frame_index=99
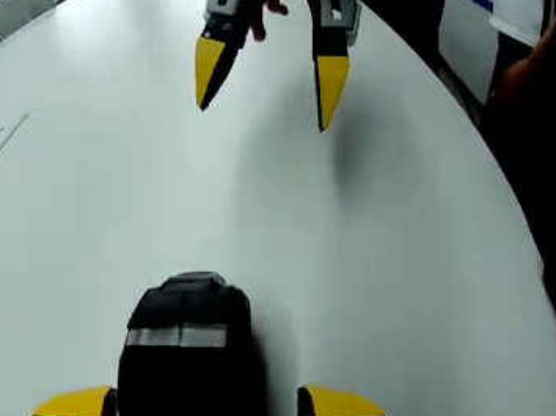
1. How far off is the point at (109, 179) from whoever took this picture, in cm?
25.3 centimetres
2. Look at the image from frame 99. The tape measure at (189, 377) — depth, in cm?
8.1 centimetres
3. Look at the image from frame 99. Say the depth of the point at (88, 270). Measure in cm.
19.4 centimetres
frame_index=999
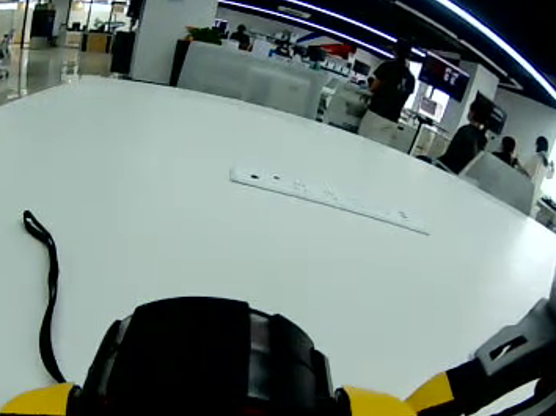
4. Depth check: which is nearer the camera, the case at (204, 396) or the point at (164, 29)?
the case at (204, 396)
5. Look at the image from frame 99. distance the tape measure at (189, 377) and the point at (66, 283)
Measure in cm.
15.7 centimetres
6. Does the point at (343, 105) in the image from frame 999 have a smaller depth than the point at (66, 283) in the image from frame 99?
no
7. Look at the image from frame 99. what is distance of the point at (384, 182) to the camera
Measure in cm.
25.8 centimetres
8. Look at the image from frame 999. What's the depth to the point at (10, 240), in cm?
18.3 centimetres
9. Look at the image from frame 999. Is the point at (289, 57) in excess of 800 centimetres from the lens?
no
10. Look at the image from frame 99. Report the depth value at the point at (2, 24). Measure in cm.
82.4 centimetres
